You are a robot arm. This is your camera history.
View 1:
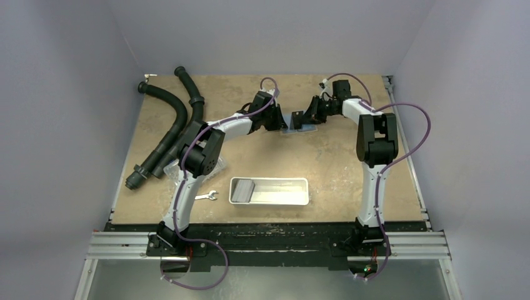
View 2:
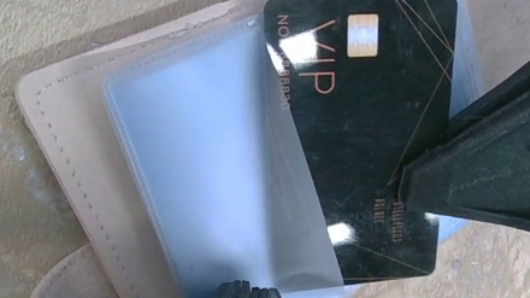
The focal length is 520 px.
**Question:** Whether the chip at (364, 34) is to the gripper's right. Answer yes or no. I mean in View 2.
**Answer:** Yes.

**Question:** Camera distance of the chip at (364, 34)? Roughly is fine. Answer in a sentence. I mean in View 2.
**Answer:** It's 14cm away.

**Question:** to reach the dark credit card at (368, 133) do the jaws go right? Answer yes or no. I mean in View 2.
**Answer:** Yes.

